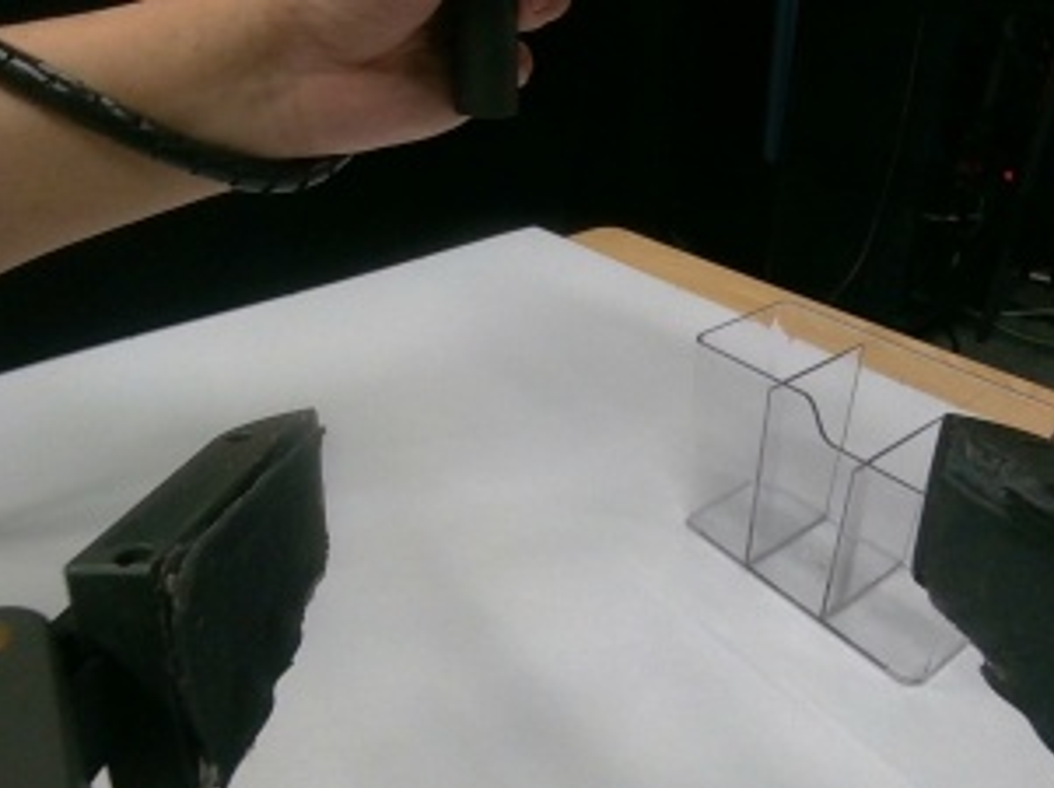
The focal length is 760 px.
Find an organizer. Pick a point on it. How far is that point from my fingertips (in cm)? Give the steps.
Where the fingertips would meet: at (605, 464), depth ~ 11.2 cm
Organizer: at (807, 453), depth ~ 28.9 cm
Ahead = object depth - fingertip depth = 28.9 - 11.2 = 17.7 cm
Right of the fingertips ~ 9.1 cm
Down from the fingertips ~ 0.6 cm
Total distance = sqrt(ahead**2 + right**2 + down**2) = sqrt(17.7**2 + 9.1**2 + 0.6**2) = 19.9 cm
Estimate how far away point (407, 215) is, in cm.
149.2
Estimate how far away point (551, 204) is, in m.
1.651
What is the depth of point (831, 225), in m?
1.544
